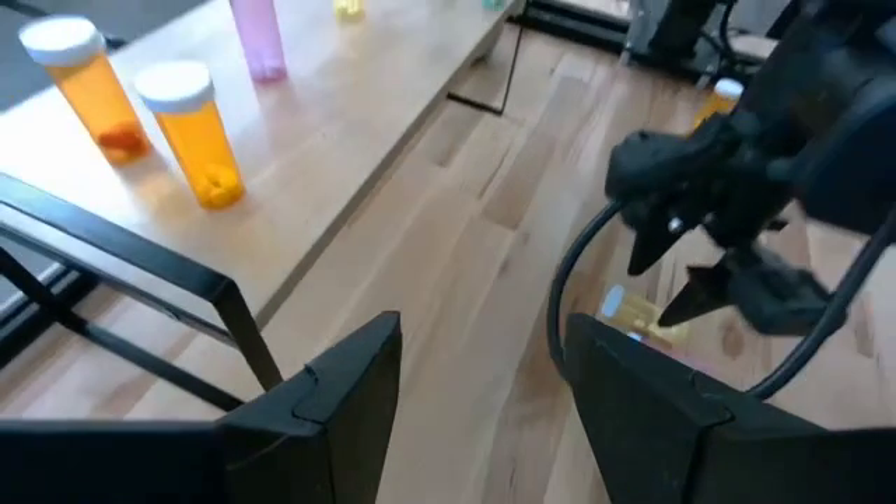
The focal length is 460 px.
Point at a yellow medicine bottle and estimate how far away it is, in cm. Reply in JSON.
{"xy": [172, 84], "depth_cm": 17.1}
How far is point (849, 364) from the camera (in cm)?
36.4
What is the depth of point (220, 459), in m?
0.034
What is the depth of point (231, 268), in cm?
19.5
